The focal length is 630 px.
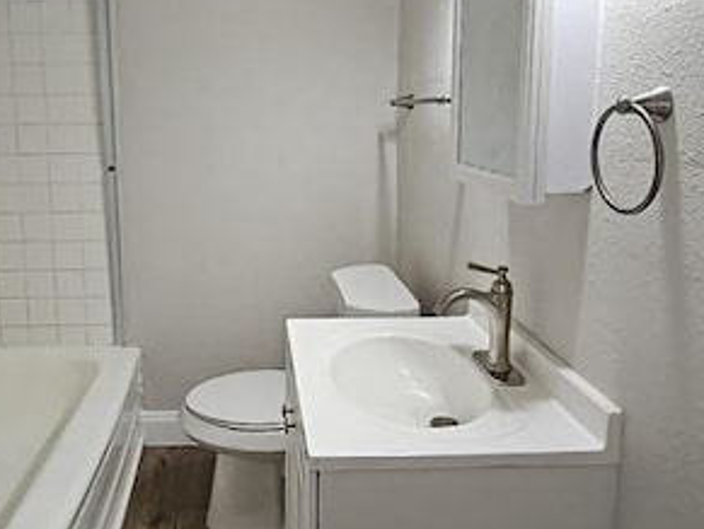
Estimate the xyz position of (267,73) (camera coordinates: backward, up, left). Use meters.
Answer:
(-2.21, 0.70, 0.32)

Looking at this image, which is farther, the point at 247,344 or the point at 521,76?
the point at 247,344

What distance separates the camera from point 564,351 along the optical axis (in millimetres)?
1186

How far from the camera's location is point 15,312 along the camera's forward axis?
2.32 metres

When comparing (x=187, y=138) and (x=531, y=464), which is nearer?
(x=531, y=464)

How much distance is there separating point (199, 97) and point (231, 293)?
737 millimetres

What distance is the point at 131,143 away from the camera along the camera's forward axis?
2198 millimetres

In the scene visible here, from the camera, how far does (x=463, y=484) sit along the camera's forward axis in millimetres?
1015

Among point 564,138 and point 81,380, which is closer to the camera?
point 564,138

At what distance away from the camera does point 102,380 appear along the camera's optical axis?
2.02 meters

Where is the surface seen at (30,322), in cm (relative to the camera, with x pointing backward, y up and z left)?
(-233, -22, 124)

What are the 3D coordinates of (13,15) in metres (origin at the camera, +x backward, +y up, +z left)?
(-2.04, 0.88, 1.20)

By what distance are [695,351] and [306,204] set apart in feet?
5.39

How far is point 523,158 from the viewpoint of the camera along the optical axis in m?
1.08

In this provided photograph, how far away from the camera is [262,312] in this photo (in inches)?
94.9

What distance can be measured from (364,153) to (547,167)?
4.39 ft

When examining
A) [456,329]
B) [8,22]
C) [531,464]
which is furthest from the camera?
[8,22]

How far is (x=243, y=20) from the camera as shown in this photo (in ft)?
7.08

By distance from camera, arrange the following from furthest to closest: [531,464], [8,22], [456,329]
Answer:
[8,22] → [456,329] → [531,464]

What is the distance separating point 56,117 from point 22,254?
0.54 m

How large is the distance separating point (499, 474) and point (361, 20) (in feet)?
5.61

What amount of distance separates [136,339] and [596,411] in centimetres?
178

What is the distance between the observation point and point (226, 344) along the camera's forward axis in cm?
242
